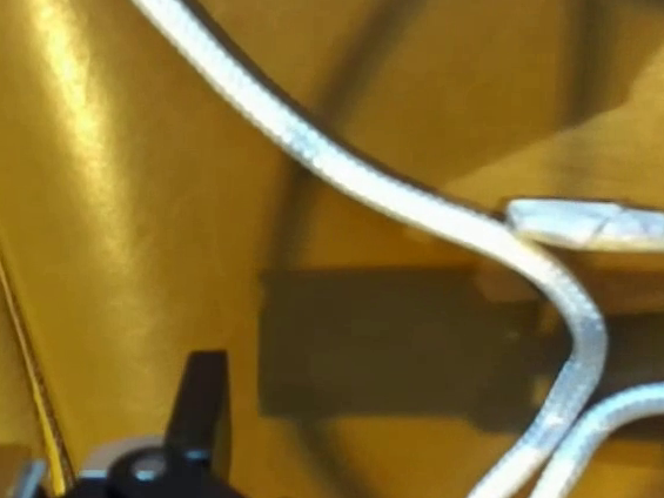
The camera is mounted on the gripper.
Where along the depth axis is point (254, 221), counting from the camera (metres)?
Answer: about 0.179 m
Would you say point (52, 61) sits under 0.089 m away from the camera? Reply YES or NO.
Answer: NO
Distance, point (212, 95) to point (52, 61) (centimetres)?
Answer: about 3.6 cm
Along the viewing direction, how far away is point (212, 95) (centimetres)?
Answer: about 17.5 cm
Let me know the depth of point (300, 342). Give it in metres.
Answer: about 0.183 m
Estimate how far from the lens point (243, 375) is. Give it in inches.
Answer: about 7.4 in
